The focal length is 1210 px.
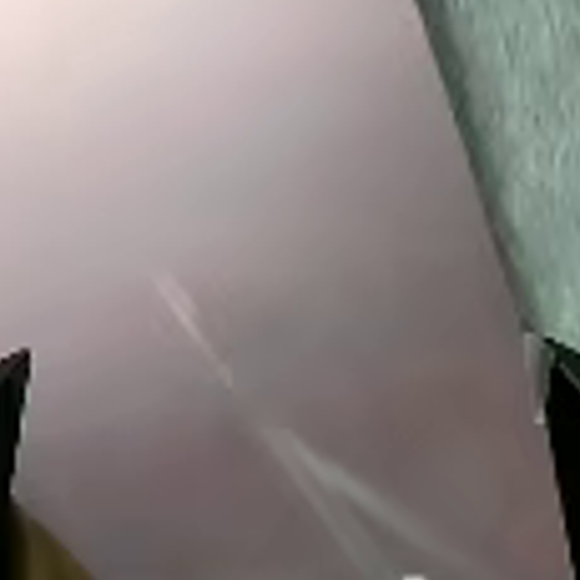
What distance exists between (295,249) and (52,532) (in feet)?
0.278

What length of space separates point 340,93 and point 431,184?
0.111 ft

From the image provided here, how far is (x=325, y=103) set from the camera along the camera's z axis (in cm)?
26.1

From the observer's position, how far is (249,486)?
29.5 cm

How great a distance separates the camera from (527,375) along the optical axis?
0.316m

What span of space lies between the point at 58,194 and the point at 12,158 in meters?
0.012

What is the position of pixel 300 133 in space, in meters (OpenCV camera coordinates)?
(0.002, -0.034, 0.262)

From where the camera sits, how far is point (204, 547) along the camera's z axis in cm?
29.7

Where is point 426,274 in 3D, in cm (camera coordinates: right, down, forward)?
(3.2, -0.4, 29.0)

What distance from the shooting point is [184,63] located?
0.805ft

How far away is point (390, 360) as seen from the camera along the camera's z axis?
0.973 feet

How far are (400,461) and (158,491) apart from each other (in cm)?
6.4

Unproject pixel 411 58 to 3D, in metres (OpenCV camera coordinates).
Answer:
(0.027, -0.051, 0.265)

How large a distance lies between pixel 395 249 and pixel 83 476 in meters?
0.088

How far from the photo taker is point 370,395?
298 mm

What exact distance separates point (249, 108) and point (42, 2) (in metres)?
0.050

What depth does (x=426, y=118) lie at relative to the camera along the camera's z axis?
0.273m

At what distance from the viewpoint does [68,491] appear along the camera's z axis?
0.276m
